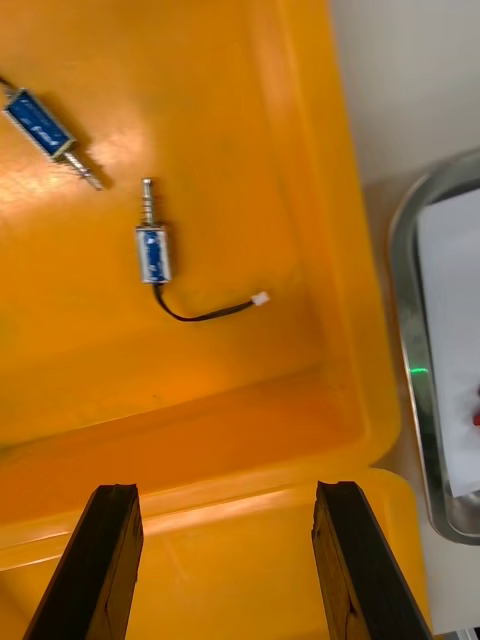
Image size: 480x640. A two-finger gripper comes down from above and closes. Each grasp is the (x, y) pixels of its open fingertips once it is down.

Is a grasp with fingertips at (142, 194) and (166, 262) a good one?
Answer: No

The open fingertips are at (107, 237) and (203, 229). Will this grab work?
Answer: Yes

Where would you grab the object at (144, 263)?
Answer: [[119, 230], [190, 227]]

